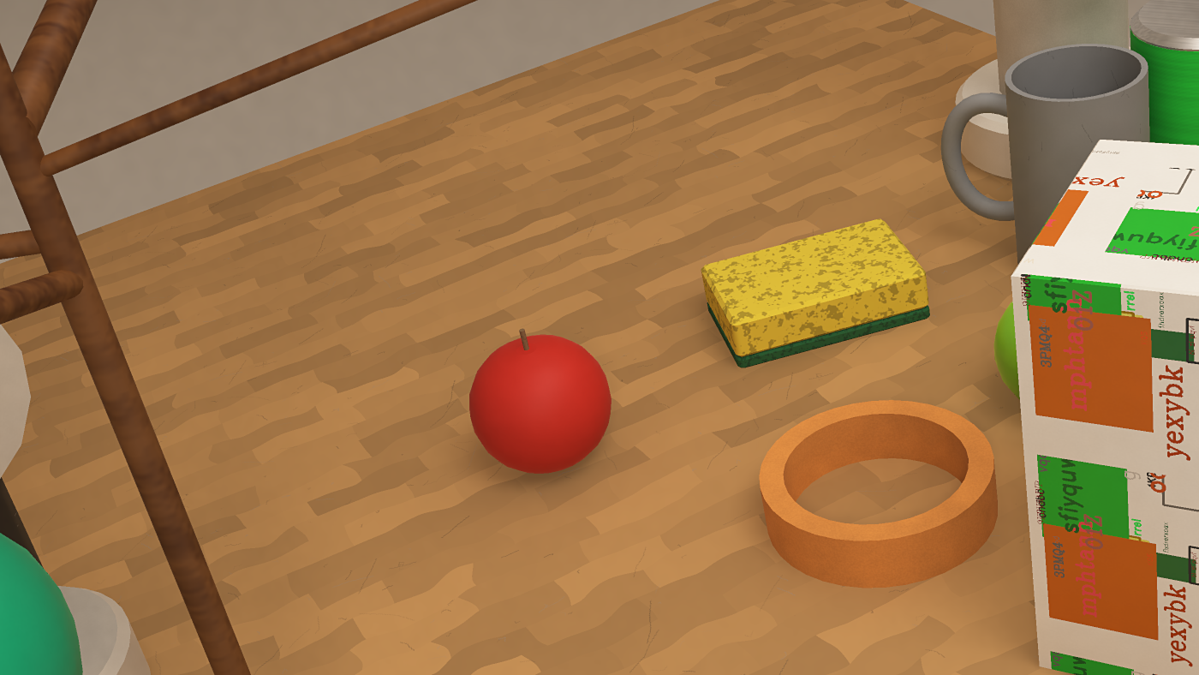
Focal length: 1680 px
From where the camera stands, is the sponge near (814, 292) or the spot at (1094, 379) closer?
the spot at (1094, 379)
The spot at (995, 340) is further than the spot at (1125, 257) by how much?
roughly 214 mm
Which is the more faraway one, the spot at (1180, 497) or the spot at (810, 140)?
the spot at (810, 140)
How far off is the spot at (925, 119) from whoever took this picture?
roughly 1016 mm
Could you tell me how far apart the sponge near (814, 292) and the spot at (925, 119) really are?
roughly 248 mm
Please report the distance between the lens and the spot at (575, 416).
roughly 743 mm
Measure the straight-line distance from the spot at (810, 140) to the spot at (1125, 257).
roughly 510 mm
